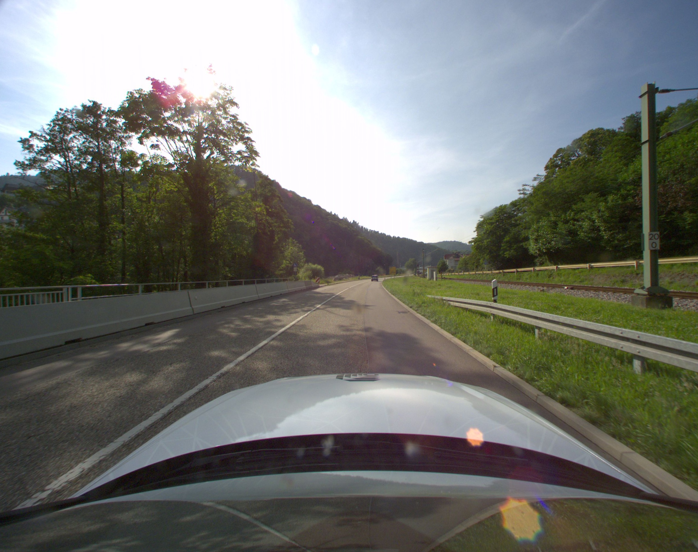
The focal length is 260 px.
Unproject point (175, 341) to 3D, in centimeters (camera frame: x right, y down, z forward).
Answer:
(-432, 160, 635)

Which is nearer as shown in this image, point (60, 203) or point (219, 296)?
point (219, 296)

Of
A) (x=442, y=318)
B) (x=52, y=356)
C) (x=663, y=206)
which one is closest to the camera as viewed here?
(x=52, y=356)

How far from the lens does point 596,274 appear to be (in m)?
20.3

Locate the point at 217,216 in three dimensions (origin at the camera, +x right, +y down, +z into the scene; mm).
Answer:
(-11312, -4741, 21706)

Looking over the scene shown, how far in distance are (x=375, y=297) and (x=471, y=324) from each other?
38.3 ft

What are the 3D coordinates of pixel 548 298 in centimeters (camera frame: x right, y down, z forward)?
(836, 102, 1121)

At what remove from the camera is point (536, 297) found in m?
12.0

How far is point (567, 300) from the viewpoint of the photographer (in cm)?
1040

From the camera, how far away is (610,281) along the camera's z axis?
61.3 feet

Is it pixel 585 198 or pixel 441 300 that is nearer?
pixel 441 300

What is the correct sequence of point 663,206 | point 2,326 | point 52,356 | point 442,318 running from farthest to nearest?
point 663,206 → point 442,318 → point 52,356 → point 2,326

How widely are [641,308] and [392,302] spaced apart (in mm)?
9679

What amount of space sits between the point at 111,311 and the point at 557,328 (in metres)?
10.2

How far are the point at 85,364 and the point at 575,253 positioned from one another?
3704 centimetres

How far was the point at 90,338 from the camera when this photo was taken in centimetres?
607

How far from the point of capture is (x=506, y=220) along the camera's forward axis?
5093 centimetres

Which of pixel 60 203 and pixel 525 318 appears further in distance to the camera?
pixel 60 203

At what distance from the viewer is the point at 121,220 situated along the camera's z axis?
1945 centimetres

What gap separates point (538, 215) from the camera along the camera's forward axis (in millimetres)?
32235

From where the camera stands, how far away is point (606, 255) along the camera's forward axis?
24.1 m

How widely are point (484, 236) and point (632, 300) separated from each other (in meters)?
44.9

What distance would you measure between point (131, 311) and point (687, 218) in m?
34.5
